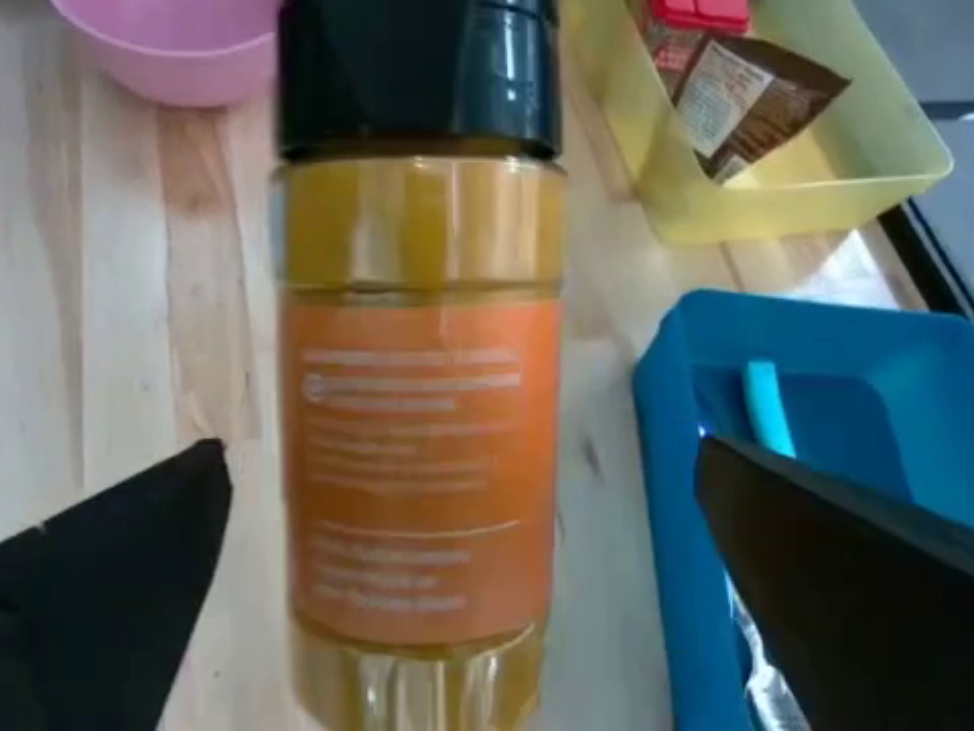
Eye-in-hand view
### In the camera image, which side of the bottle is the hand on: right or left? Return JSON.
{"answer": "right"}

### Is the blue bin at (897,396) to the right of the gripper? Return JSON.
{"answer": true}

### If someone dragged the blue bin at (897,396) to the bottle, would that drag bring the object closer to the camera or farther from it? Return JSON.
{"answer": "closer"}

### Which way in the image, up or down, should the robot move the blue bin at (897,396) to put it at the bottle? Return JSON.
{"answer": "up"}

